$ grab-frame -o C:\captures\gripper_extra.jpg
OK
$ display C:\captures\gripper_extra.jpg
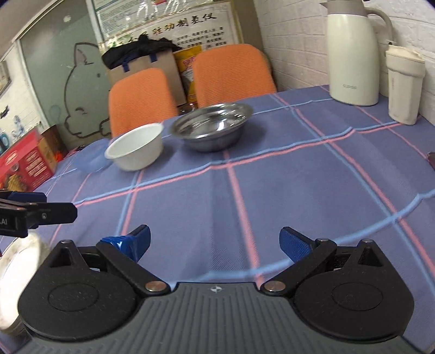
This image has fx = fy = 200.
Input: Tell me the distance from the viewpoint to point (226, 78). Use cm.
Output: 86.5
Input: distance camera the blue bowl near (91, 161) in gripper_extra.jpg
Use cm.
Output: 38.4
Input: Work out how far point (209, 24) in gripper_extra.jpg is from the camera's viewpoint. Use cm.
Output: 104.9
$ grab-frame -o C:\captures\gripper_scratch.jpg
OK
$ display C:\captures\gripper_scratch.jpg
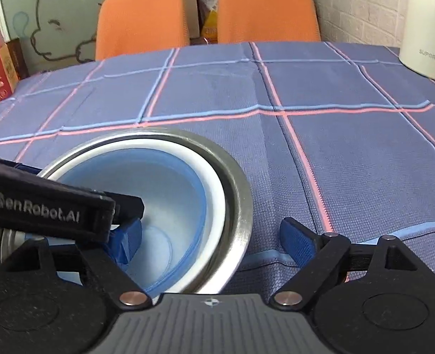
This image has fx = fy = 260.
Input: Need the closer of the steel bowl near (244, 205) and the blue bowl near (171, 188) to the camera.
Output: steel bowl
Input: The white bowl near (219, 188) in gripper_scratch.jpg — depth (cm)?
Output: 12.0
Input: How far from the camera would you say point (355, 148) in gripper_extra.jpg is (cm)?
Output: 24.3
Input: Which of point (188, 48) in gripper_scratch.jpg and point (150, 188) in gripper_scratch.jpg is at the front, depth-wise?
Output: point (150, 188) in gripper_scratch.jpg
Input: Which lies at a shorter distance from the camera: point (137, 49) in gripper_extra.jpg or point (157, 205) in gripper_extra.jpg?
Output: point (157, 205) in gripper_extra.jpg
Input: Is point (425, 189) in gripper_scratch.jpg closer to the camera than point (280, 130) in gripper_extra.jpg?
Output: Yes
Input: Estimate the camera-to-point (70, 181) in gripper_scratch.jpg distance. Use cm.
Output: 13.8
